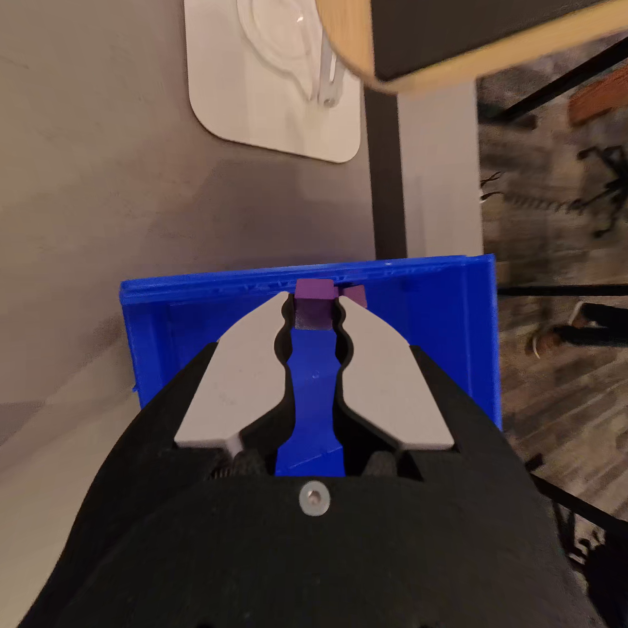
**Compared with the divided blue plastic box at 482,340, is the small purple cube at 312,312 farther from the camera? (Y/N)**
N.

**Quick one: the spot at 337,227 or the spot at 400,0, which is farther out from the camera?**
The spot at 337,227.

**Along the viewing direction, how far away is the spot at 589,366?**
Roughly 86.3 inches.

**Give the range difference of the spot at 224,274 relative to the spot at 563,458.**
Roughly -77.0 inches.

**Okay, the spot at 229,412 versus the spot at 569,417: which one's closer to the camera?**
The spot at 229,412.

